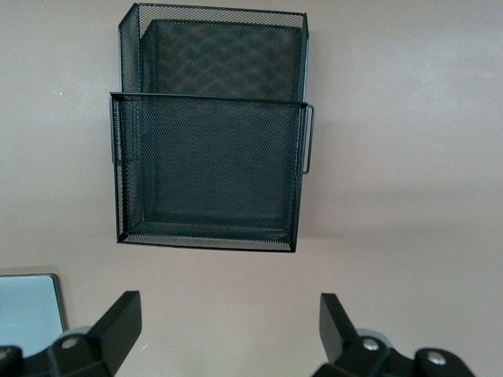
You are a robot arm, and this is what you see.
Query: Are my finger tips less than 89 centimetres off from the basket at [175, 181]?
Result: yes
